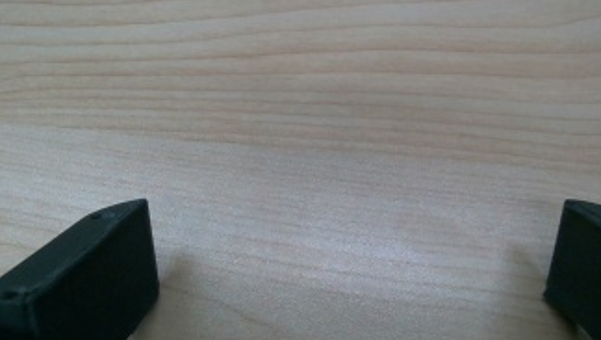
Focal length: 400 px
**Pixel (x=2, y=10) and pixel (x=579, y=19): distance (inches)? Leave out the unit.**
7.9

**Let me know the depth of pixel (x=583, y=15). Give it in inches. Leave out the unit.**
5.4

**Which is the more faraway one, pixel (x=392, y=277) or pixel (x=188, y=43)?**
pixel (x=188, y=43)

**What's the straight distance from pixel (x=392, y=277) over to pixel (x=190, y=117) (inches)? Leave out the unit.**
2.9

